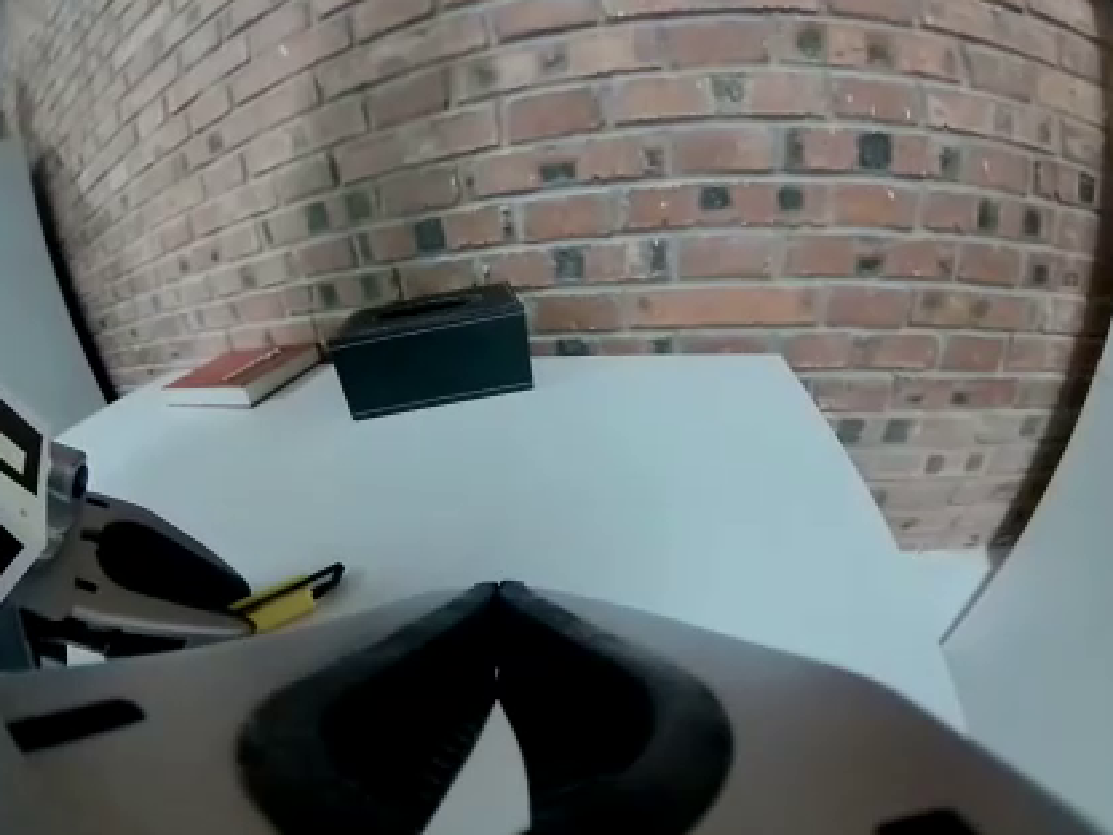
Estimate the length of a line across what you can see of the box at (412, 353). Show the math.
Real size: about 19.7 cm
Endpoints: (334, 368), (526, 333)
Apparent size = sqrt((526 - 334)^2 + (368 - 333)^2) = 195 px
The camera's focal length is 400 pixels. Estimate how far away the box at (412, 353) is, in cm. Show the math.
Distance from the camera = focal length * real size / apparent size = 400 * 19.7 / 195 = 40.4 cm
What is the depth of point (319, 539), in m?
0.267
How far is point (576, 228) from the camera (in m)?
0.445
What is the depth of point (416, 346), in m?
0.388
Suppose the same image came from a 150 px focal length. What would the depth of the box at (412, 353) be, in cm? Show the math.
Distance from the camera = focal length * real size / apparent size = 150 * 19.7 / 195 = 15.2 cm
